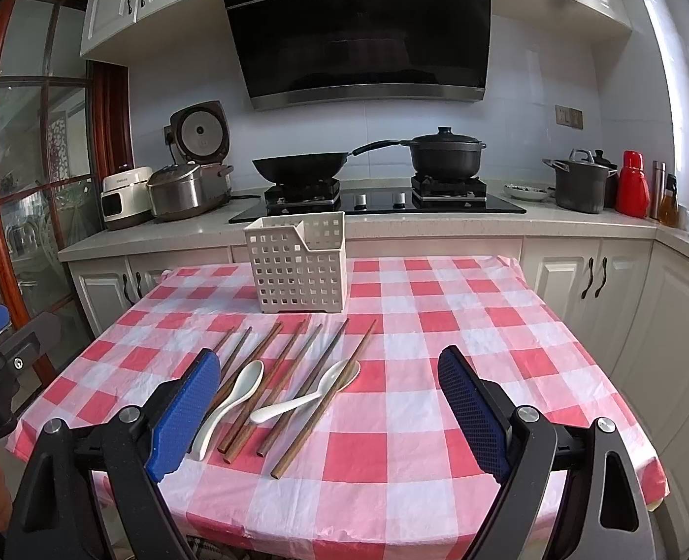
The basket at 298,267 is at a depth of 18.0 in.
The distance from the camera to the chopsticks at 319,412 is 11.4 in.
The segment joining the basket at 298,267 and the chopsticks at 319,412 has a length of 9.2 in.
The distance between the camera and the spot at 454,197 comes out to 32.8 in.
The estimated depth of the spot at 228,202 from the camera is 43.6 in.
